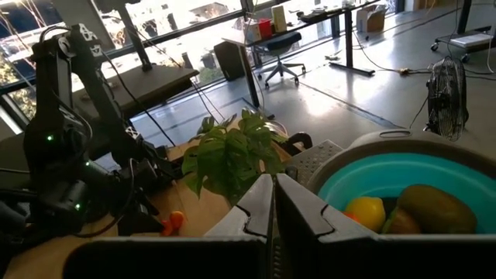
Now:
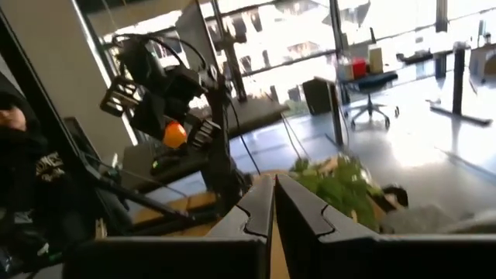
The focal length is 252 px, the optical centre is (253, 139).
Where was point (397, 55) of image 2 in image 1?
[298, 14]
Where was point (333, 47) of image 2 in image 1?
[240, 8]
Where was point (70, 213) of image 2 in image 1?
out of view
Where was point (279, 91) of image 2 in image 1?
[192, 59]
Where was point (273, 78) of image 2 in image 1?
[182, 45]
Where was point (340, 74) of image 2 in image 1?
[248, 36]
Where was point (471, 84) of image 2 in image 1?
[358, 41]
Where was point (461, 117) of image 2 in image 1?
[353, 70]
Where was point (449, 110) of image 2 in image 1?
[344, 65]
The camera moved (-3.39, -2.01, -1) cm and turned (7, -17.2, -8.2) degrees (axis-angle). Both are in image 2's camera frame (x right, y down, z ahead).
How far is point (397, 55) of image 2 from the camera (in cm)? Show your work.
Same point in image 1: (298, 14)
Lens distortion: small
With the camera's turn undone = (298, 14) rotated by (-7, 17.2, 8.2) degrees = (395, 52)
Disparity in y = 52 - 55 = -3 px, too small to triangulate
Depth by eye ≈ 245.5 cm
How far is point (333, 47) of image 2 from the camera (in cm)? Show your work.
Same point in image 1: (240, 8)
Lens distortion: small
With the camera's turn undone = (240, 8) rotated by (-7, 17.2, 8.2) degrees = (332, 46)
Disparity in x = 332 - 333 = -1 px, too small to triangulate
Depth by eye ≈ 351.9 cm
